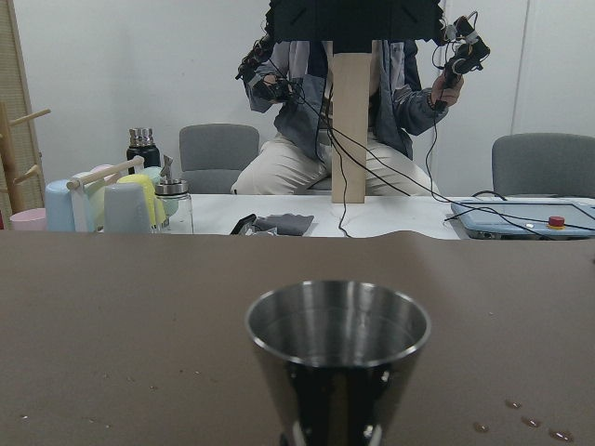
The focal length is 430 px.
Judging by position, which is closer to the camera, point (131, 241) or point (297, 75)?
point (131, 241)

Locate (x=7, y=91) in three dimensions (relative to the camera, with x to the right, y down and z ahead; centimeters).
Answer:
(-110.0, -50.8, 162.9)

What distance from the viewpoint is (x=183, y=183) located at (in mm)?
689

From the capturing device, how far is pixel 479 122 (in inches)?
93.63

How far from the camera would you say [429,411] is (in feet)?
0.928

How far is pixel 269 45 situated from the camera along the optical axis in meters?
1.158

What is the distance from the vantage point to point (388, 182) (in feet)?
4.691

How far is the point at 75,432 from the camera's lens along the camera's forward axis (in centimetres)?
26.7

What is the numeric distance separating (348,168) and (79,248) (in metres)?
0.761

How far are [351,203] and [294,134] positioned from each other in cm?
43.2

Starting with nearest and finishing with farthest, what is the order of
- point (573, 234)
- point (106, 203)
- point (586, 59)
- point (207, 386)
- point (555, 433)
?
point (555, 433)
point (207, 386)
point (106, 203)
point (573, 234)
point (586, 59)

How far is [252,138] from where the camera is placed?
2.312 metres

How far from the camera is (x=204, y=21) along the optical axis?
2273mm

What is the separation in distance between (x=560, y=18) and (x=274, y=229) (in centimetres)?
216.1

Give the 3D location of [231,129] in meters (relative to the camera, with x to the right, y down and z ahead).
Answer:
(-0.357, -0.511, 2.304)

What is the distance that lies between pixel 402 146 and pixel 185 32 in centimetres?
142.8

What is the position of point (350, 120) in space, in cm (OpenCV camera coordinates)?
(14.0, -27.9, 114.7)

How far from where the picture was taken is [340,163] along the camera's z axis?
117.7cm

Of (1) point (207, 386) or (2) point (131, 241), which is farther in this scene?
(2) point (131, 241)

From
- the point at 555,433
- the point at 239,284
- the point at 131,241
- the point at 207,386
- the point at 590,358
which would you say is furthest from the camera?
the point at 131,241

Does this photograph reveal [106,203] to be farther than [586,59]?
No

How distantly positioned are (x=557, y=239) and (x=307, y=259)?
1.982ft

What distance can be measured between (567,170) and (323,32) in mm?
1255
